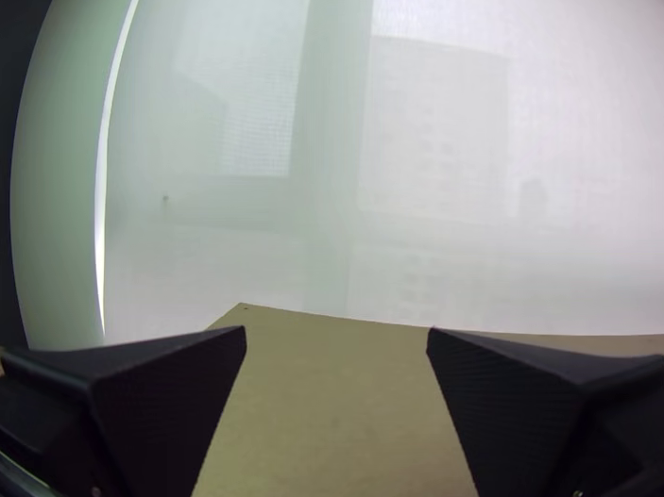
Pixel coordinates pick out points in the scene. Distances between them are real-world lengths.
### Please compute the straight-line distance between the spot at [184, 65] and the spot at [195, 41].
2.4 in

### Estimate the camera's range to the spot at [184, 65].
22.3 in

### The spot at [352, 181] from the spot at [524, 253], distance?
13.7 in

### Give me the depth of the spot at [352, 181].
22.0 in

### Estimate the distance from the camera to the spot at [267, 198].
22.8 in

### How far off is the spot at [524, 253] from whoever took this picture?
21.1 in

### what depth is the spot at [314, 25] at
20.7 in

